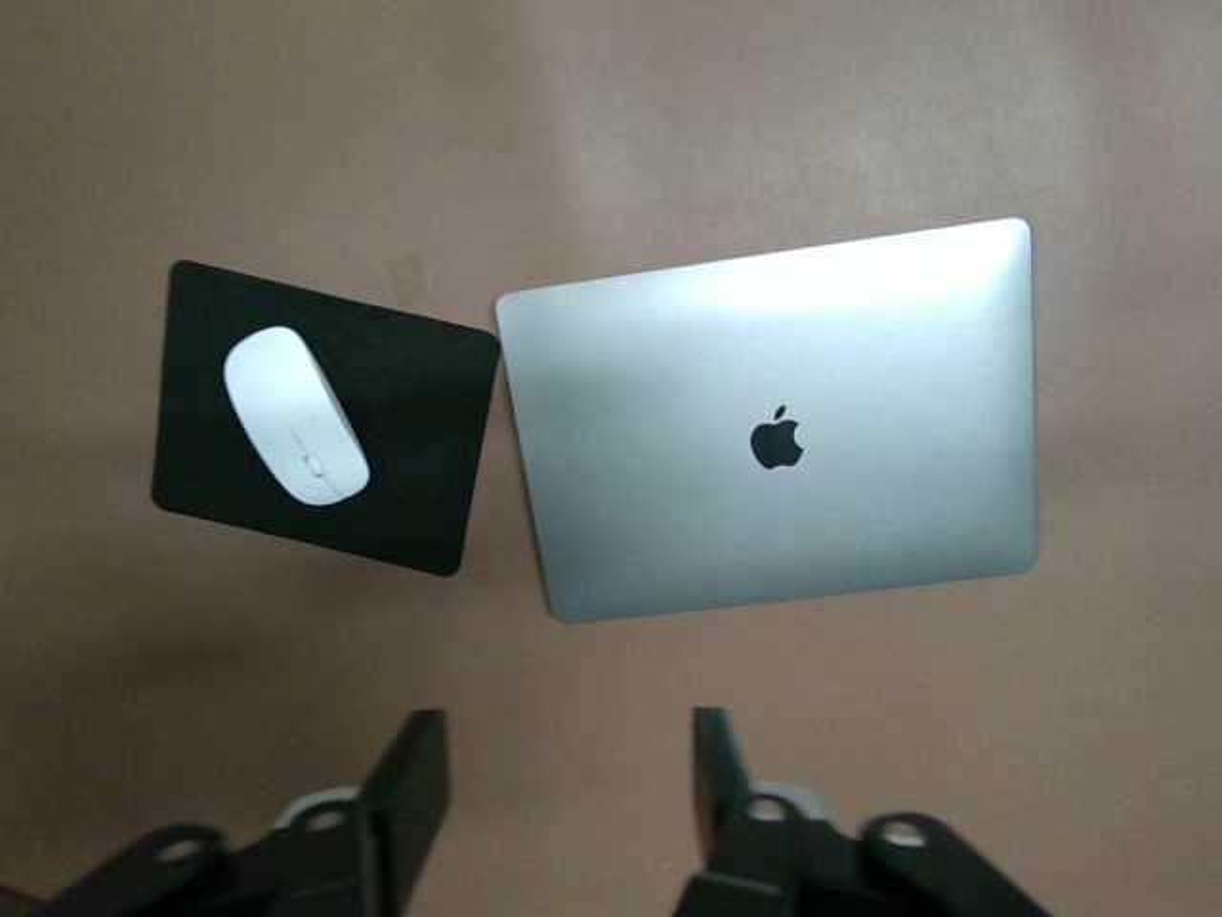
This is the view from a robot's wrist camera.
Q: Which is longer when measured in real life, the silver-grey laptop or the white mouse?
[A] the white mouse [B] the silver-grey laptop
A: B
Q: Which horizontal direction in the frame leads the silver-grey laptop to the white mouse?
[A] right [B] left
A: B
